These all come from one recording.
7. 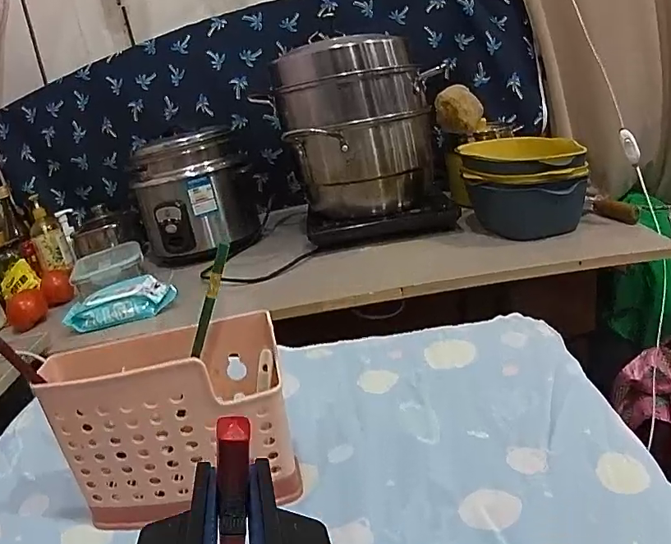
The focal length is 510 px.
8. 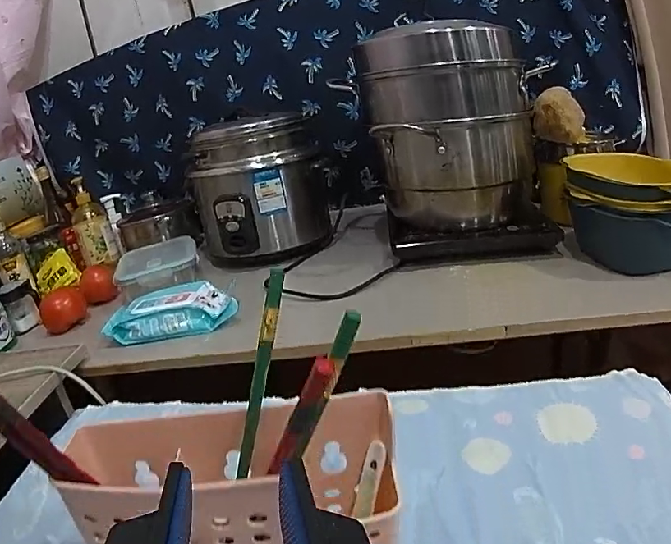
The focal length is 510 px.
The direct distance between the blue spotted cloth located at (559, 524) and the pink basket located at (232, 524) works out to 0.26 metres.
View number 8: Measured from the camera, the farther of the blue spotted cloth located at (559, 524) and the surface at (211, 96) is the surface at (211, 96).
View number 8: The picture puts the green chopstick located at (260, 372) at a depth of 0.27 metres.
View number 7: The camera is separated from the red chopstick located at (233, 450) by 0.11 metres.
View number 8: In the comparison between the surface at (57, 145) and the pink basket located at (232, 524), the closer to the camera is the pink basket located at (232, 524).
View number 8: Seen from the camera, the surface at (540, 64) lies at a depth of 1.00 metres.
